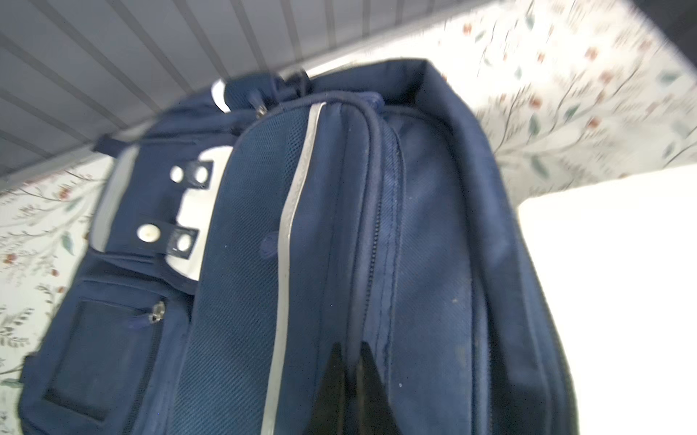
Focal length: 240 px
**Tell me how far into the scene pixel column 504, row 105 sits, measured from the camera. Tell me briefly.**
I'd estimate 33.0 cm.

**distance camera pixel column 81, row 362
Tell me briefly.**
Roughly 21.6 cm from the viewpoint.

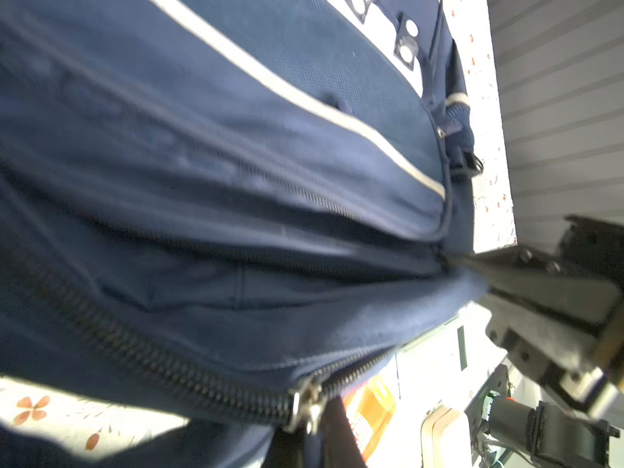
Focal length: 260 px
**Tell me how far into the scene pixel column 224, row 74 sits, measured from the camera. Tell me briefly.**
I'd estimate 9.2 cm.

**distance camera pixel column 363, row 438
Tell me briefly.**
Roughly 27.3 cm from the viewpoint.

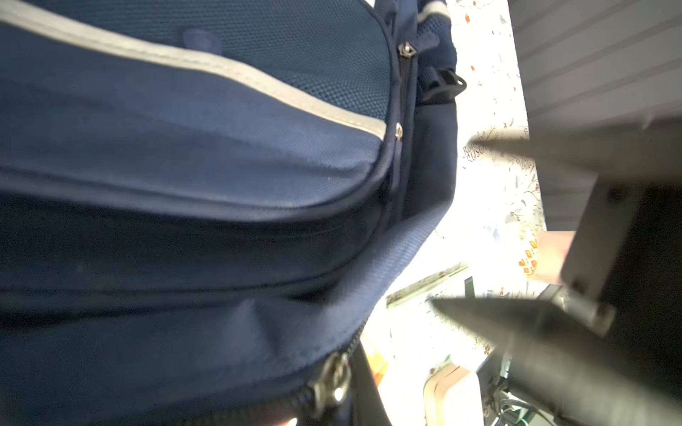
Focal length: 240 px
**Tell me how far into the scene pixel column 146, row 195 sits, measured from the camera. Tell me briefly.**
I'd estimate 7.0 cm.

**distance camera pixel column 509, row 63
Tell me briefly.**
Roughly 45.3 cm from the viewpoint.

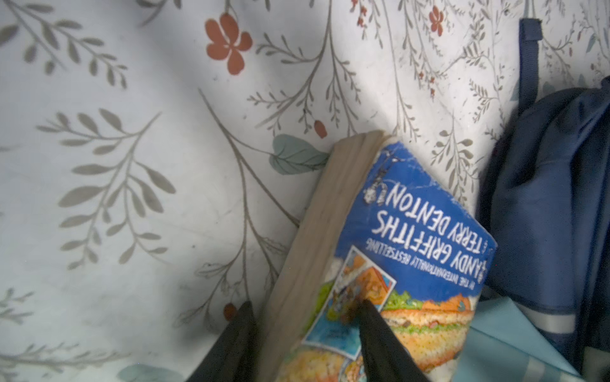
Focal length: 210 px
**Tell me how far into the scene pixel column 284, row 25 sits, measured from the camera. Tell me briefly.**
I'd estimate 9.1 cm.

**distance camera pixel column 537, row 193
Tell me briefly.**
Roughly 13.4 cm from the viewpoint.

